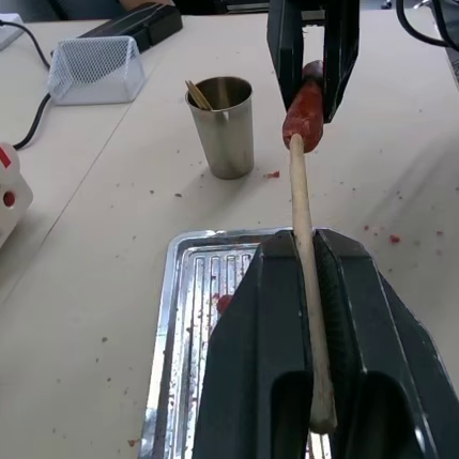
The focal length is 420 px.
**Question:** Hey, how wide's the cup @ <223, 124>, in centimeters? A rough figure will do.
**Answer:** About 5 cm

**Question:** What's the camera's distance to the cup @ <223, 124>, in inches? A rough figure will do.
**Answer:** About 14 in

